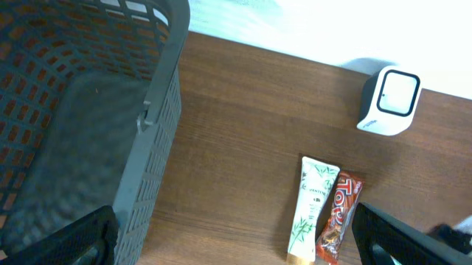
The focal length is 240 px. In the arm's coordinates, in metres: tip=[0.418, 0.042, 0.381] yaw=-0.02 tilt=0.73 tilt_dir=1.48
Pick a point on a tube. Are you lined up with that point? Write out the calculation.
Tube: at (320, 172)
Going straight down, the gripper lands at: (222, 203)
Error right in the image ≈ 0.198 m
Error up in the image ≈ 0.063 m
Image right, in the arm's axes = (cos(yaw), sin(yaw)) = (cos(-0.02), sin(-0.02)) = (1.000, -0.020)
Image up, in the arm's axes = (-sin(yaw), cos(yaw)) = (0.020, 1.000)
Move = error right · image right + error up · image up = 0.198 · (1.000, -0.020) + 0.063 · (0.020, 1.000) = (0.199, 0.059) m
Goal = tip + move = (0.418, 0.042) + (0.199, 0.059) = (0.617, 0.101) m
Distance to move = √(0.199² + 0.059²) = 0.208 m
Lined up (within 0.02 m)? 0.208 ≥ 0.02, so no
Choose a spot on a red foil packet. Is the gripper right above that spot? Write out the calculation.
Red foil packet: at (349, 184)
Going straight down, the gripper lands at: (222, 203)
Error right in the image ≈ 0.252 m
Error up in the image ≈ 0.039 m
Image right, in the arm's axes = (cos(yaw), sin(yaw)) = (cos(-0.02), sin(-0.02)) = (1.000, -0.020)
Image up, in the arm's axes = (-sin(yaw), cos(yaw)) = (0.020, 1.000)
Move = error right · image right + error up · image up = 0.252 · (1.000, -0.020) + 0.039 · (0.020, 1.000) = (0.253, 0.034) m
Goal = tip + move = (0.418, 0.042) + (0.253, 0.034) = (0.671, 0.076) m
Distance to move = √(0.253² + 0.034²) = 0.255 m
Lined up (within 0.02 m)? 0.255 ≥ 0.02, so no
